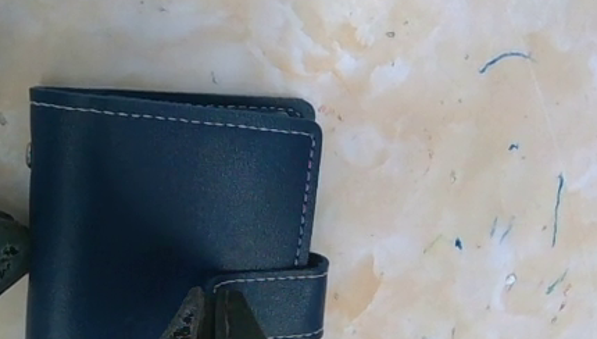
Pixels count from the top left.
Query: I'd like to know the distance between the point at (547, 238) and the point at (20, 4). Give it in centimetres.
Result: A straight line from the point at (547, 238) to the point at (20, 4) would be 18 centimeters long.
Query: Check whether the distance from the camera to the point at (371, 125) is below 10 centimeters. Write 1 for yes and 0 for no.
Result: 0
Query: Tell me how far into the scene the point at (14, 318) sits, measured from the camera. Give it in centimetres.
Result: The point at (14, 318) has a depth from the camera of 15 centimeters.
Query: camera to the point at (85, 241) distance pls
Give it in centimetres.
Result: The point at (85, 241) lies at roughly 14 centimeters from the camera.
